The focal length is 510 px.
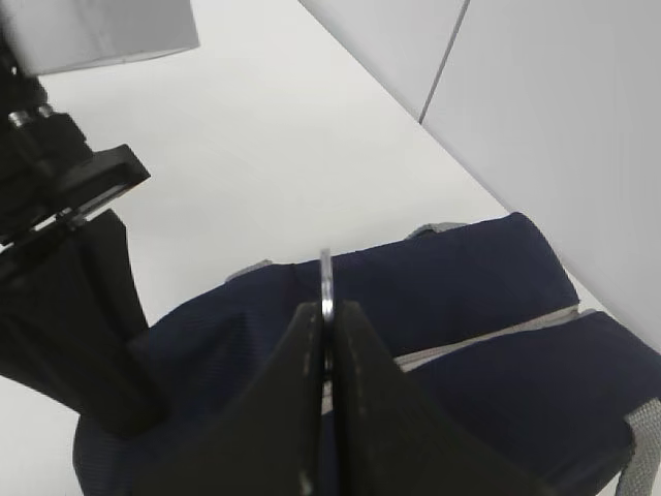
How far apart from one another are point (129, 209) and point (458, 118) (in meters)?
0.35

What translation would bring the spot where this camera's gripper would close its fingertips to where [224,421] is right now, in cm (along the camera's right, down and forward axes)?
(-1.4, 0.2, -4.9)

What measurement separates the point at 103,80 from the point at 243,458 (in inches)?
23.65

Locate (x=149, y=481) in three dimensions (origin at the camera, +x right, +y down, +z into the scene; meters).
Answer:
(-0.021, 0.028, 0.058)

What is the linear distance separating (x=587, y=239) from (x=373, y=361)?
44.7 centimetres

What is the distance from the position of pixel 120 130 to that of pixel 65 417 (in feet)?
0.96

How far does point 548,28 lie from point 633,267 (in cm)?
21.8

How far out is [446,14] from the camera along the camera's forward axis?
1.701 feet

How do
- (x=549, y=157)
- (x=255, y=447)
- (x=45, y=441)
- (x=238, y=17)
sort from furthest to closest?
(x=238, y=17) → (x=549, y=157) → (x=45, y=441) → (x=255, y=447)

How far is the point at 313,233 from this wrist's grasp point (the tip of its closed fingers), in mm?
365

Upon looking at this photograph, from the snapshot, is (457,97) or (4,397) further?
(457,97)

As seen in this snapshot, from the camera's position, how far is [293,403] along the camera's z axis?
0.08 m

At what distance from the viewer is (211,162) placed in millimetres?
523

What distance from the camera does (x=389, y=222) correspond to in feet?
1.66

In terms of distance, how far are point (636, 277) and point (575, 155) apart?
119 millimetres

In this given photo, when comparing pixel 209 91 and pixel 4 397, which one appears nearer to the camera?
pixel 4 397

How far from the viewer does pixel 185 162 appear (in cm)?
51.8

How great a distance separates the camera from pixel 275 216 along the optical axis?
0.49 m

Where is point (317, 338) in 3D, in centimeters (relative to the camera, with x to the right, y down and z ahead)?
(-0.3, 2.1, 9.8)

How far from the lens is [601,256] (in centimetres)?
46.7

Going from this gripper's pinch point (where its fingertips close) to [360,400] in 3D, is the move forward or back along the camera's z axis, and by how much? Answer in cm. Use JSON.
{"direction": "back", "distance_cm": 4.4}

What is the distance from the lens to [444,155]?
0.57 metres

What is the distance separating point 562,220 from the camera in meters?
0.49

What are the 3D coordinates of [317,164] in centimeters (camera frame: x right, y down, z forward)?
(-1.6, -6.9, 53.9)

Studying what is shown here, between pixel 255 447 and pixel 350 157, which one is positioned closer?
pixel 255 447

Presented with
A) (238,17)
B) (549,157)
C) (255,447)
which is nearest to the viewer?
(255,447)

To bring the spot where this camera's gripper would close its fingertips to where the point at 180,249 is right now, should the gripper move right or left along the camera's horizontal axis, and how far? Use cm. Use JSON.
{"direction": "left", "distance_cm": 13.6}
